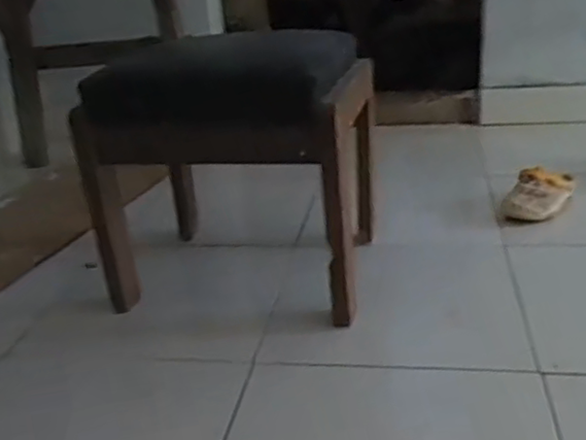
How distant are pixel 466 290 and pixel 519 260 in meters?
0.159

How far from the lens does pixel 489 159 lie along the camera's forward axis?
187.5 cm

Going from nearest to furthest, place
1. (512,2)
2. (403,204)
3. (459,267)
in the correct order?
(459,267), (403,204), (512,2)

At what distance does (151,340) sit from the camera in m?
1.082

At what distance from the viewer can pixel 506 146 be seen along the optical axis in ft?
6.421

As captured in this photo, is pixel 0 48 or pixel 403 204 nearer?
pixel 403 204

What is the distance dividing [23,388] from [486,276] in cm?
78.8

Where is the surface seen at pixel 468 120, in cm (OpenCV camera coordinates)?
(53.4, -30.5, 206.4)

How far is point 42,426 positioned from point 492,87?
155.3cm

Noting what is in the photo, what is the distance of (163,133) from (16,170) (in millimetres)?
1147

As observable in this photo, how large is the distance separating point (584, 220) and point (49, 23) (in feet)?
4.641

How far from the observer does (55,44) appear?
184.6cm

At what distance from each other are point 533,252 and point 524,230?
8.8 cm

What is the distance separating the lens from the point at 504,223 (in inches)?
53.95

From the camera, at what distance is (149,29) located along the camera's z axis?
1.809m

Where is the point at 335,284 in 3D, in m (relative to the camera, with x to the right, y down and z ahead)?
(0.063, 0.097, 1.013)

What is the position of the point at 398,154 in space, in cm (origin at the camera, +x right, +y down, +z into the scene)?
(29.8, -18.7, 191.8)

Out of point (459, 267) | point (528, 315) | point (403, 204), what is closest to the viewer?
point (528, 315)

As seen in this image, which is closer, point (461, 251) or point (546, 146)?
point (461, 251)

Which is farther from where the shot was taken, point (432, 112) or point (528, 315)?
point (432, 112)

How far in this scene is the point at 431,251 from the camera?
128.9cm

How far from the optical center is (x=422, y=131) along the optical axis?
204.4cm

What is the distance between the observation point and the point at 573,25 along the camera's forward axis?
1.944 meters
